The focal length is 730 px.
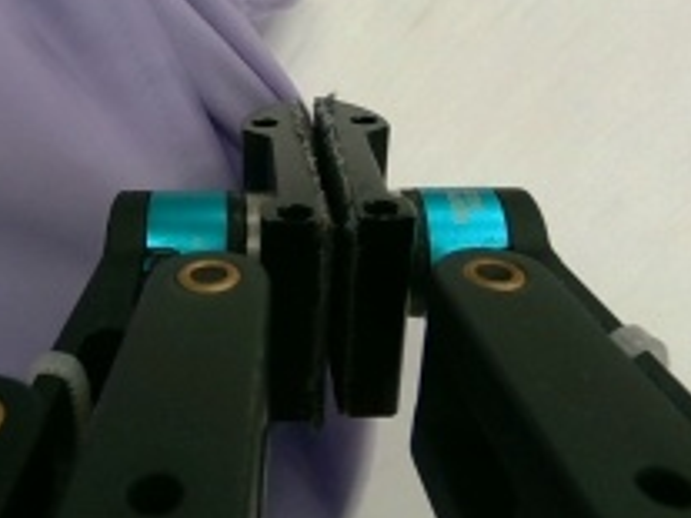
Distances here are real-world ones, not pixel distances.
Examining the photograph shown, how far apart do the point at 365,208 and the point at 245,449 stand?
0.134 ft

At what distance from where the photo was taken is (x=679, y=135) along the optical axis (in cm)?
17.1

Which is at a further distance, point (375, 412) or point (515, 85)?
point (515, 85)

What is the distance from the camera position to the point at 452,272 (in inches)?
3.04

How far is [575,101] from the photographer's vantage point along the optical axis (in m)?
0.17

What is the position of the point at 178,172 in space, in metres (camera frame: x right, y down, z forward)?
(-0.033, -0.017, 0.138)

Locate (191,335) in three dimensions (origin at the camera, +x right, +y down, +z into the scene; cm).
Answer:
(-1.4, 0.7, 6.5)

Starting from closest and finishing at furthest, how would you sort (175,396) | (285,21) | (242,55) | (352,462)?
(175,396) < (352,462) < (242,55) < (285,21)

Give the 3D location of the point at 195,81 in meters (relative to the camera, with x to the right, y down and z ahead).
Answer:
(-0.031, -0.036, 0.144)

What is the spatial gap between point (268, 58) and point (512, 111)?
0.06m

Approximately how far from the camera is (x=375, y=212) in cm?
8.9

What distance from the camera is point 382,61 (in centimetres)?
16.7

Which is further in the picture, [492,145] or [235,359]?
[492,145]

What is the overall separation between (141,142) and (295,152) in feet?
0.17

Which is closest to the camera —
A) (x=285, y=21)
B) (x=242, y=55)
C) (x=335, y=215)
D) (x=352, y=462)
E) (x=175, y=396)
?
(x=175, y=396)

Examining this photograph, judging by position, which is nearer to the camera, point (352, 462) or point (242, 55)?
point (352, 462)

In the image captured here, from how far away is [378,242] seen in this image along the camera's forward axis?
87 mm

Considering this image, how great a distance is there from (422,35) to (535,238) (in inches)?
3.73

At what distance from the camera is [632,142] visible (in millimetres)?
168

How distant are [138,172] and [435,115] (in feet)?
0.22

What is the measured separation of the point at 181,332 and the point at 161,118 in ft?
0.28

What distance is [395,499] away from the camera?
123mm

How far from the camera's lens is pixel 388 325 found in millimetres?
92
